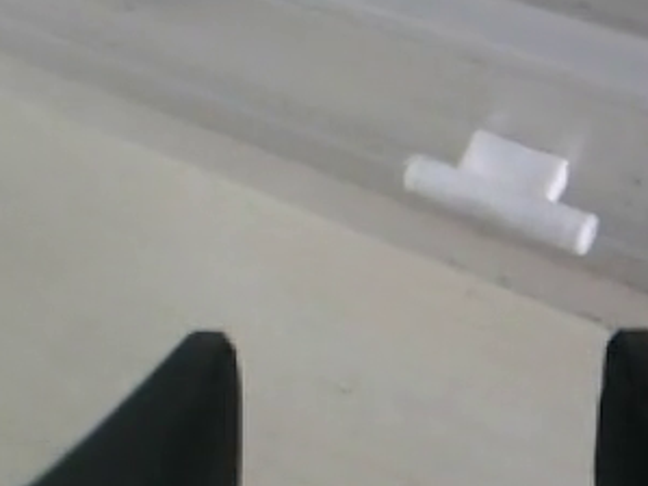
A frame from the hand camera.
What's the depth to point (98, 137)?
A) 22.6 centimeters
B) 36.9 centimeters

A)

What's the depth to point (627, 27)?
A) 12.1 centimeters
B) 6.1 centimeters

A)

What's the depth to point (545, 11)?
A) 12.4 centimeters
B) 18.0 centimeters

A)

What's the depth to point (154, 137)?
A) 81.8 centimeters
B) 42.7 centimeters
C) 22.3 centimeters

C)

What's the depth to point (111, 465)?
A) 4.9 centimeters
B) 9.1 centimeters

B)

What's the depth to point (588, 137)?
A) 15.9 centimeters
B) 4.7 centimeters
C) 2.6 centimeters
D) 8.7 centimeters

A)

